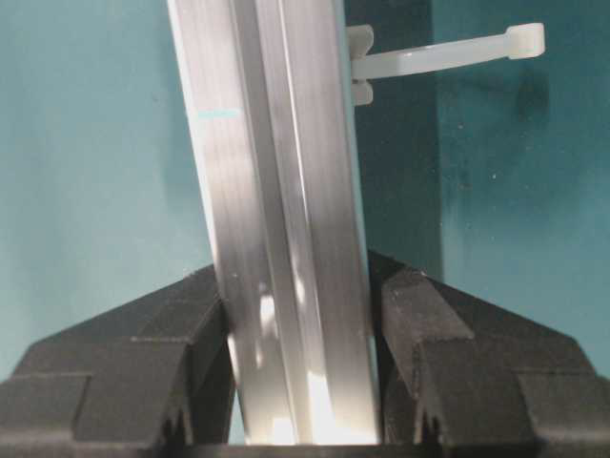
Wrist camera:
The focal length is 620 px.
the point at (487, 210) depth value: 173 millimetres
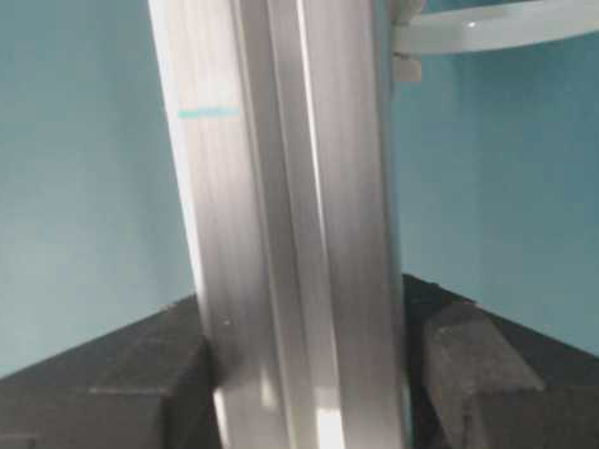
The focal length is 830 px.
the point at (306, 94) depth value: 109 millimetres
